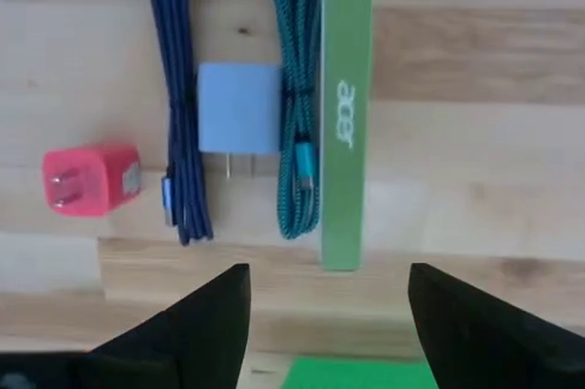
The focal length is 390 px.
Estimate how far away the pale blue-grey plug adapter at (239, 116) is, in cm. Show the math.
Real span ≈ 4.3 cm
Endpoints: (239, 64), (239, 154)
Apparent span = 154 - 64 = 90 px
Distance from the camera = focal length * real span / apparent span = 390 * 4.3 / 90 = 18.6 cm
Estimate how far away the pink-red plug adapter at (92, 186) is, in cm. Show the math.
Real span ≈ 3.7 cm
Endpoints: (87, 145), (96, 217)
Apparent span = sqrt((96 - 87)^2 + (217 - 145)^2) = 73 px
Distance from the camera = focal length * real span / apparent span = 390 * 3.7 / 73 = 19.8 cm
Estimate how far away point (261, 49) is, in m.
0.207
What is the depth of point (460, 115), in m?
0.209
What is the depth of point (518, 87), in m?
0.203
